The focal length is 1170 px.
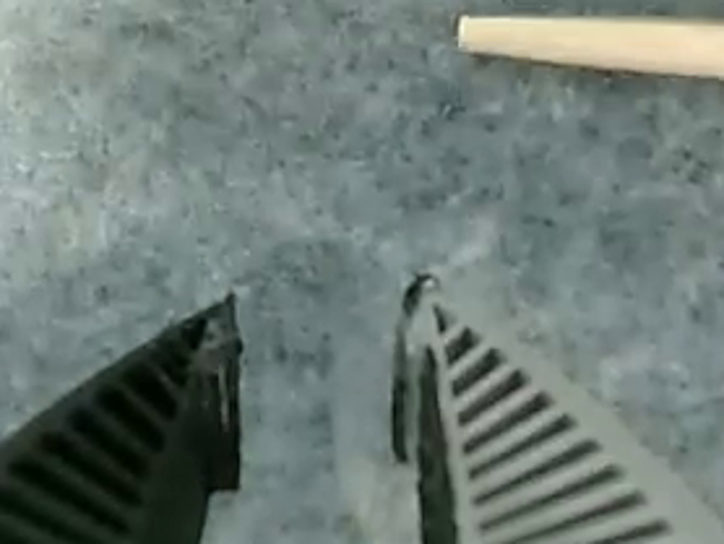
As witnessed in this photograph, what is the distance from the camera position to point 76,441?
0.106 meters

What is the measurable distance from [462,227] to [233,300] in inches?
1.09

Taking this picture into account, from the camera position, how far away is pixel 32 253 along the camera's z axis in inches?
5.57

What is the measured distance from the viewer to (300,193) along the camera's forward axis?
135 mm

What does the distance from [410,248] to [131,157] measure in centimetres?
3.5

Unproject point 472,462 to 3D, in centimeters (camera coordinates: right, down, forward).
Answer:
(0.9, 1.6, 10.1)

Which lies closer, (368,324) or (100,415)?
(100,415)

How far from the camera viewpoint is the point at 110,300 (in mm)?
140

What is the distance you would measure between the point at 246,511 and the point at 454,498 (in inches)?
1.91

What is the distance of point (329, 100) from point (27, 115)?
0.123 ft

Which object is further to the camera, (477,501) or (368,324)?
(368,324)

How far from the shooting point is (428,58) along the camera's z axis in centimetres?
13.1

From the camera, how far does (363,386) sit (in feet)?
0.447

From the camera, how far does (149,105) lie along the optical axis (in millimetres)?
137

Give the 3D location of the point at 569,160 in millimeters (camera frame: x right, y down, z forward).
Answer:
(23, -12, 129)

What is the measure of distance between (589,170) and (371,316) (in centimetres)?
2.9

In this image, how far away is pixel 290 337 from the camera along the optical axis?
137 mm

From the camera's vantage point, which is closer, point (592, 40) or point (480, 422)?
point (480, 422)

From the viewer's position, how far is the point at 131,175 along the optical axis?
138 millimetres

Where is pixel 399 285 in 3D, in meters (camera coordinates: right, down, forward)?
(0.004, 0.001, 0.134)
